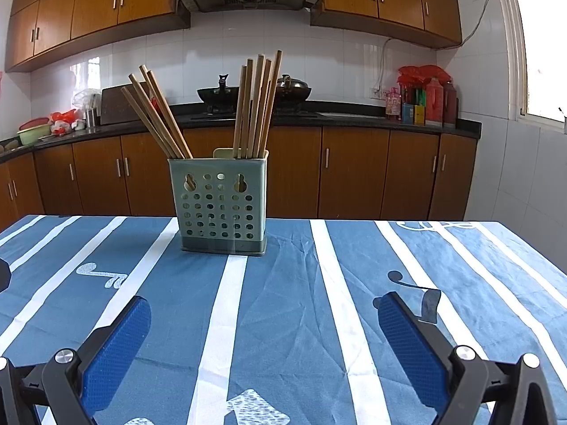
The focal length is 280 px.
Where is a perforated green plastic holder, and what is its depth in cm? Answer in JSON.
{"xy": [220, 192], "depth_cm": 36.7}
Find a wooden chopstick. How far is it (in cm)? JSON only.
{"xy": [158, 141], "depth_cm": 33.2}
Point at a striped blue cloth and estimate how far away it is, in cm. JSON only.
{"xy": [264, 387], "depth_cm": 20.4}
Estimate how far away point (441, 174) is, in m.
1.549
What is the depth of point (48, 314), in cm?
25.3
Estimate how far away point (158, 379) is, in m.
0.203
